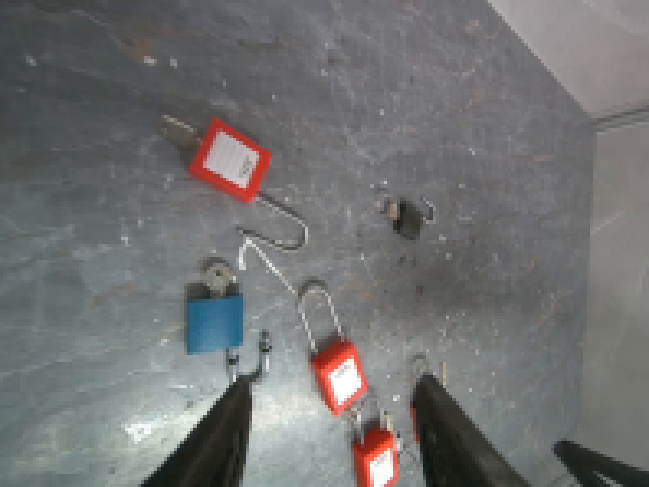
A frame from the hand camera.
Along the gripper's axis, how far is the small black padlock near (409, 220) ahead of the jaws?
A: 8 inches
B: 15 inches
A

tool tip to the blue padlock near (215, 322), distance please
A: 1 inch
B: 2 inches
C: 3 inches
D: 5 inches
D

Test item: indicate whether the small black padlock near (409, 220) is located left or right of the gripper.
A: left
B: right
B

